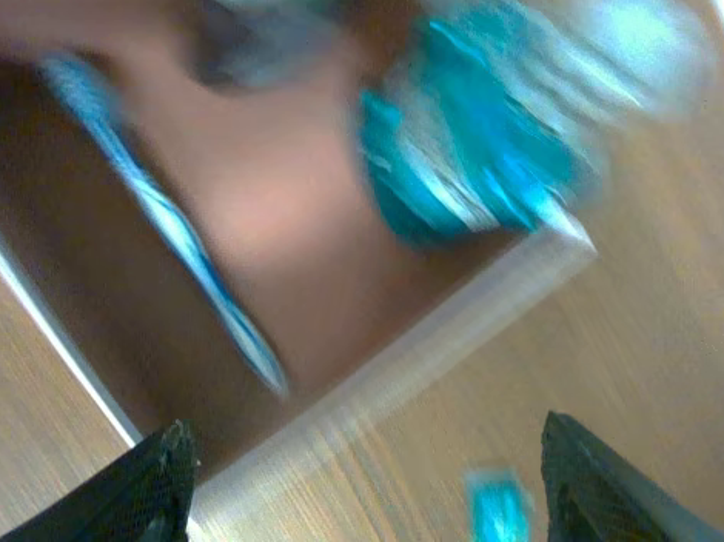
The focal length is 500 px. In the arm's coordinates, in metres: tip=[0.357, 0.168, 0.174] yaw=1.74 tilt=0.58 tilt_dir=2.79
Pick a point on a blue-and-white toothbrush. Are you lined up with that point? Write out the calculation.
Blue-and-white toothbrush: pixel (83, 90)
Spot straight below the gripper: (248, 348)
Offset right in the image ≈ -0.084 m
Offset up in the image ≈ 0.130 m
Image right, in the arm's axes = (cos(yaw), sin(yaw)) = (cos(1.74), sin(1.74)) = (-0.168, 0.986)
Image up, in the arm's axes = (-sin(yaw), cos(yaw)) = (-0.986, -0.168)
Move = offset right · image right + offset up · image up = -0.084 · (-0.168, 0.986) + 0.130 · (-0.986, -0.168) = (-0.114, -0.105) m
Target = tip + move = (0.357, 0.168) + (-0.114, -0.105) = (0.243, 0.063) m
Distance to move = √((-0.114)² + (-0.105)²) = 0.155 m
Lined up (within 0.02 m)? 0.155 ≥ 0.02, so no
